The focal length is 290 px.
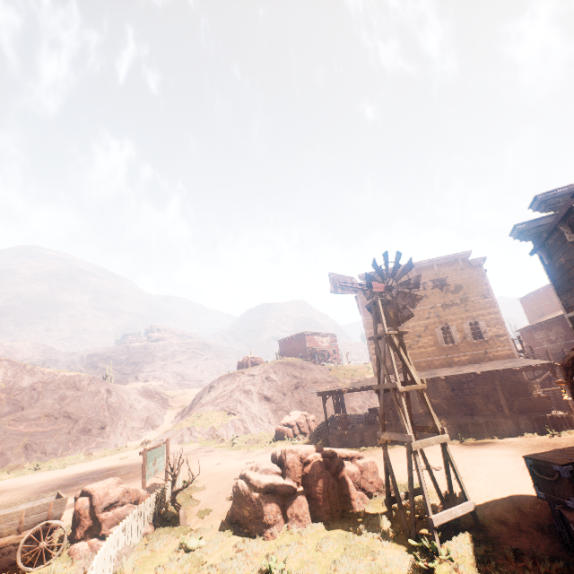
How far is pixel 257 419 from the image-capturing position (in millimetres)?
32125

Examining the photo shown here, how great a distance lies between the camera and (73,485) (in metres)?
18.4

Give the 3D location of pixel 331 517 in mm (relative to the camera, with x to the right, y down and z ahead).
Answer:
(1385, 7204, 8953)

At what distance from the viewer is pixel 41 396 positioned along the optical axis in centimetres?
3406

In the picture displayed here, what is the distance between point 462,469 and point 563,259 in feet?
31.1

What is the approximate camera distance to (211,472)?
17.2 m

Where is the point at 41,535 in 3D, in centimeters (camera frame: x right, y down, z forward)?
(-734, 745, 859)

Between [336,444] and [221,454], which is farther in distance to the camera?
[221,454]

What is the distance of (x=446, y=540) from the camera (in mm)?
7172

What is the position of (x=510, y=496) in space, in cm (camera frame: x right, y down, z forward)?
(654, 612, 839)

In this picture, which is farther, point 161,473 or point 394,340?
point 161,473

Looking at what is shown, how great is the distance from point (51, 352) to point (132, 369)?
2331 centimetres

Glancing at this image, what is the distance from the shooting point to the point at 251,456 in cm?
2003

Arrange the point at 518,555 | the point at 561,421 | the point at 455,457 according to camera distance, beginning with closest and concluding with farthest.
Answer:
the point at 518,555, the point at 455,457, the point at 561,421

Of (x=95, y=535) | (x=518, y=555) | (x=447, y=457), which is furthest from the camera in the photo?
(x=95, y=535)

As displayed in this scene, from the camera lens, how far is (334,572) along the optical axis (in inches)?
243

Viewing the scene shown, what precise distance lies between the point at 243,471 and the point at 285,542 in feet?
8.81

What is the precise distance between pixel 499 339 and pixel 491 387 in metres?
3.58

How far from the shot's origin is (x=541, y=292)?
42.1 m

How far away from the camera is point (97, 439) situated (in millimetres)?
32750

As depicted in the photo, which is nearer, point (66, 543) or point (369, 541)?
point (369, 541)

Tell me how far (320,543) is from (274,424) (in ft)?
83.1

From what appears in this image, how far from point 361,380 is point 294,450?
42.9 feet
